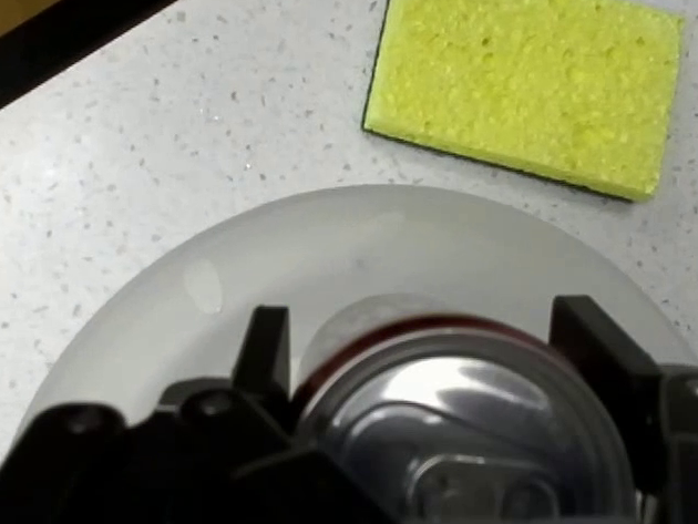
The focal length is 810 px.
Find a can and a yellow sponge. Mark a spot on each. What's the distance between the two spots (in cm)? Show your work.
Can: at (453, 412), depth ≈ 13.4 cm
Yellow sponge: at (526, 63), depth ≈ 29.9 cm
Offset across the image ≈ 11.8 cm
Depth offset = 29.9 - 13.4 = 16.5 cm
Total distance = √(offset across the image² + depth offset²) = √(11.8² + 16.5²) = 20.3 cm
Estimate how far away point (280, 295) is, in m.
0.237
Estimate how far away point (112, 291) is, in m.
0.284
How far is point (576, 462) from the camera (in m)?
0.131
